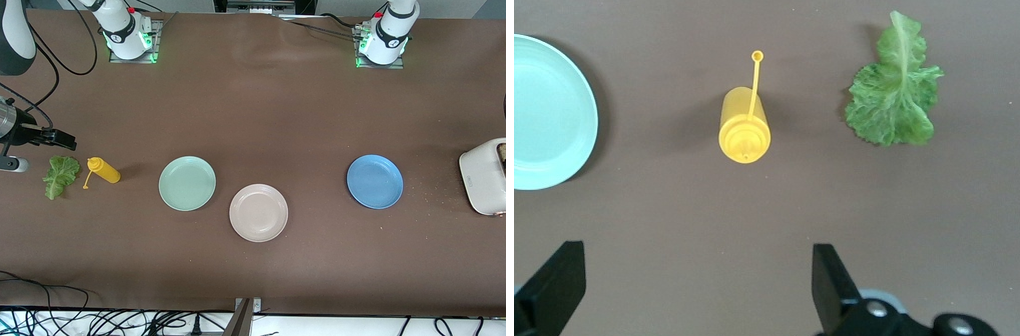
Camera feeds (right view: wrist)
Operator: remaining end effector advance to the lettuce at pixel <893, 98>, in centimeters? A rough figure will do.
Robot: 31 cm
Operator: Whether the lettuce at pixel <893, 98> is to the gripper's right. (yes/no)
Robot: yes
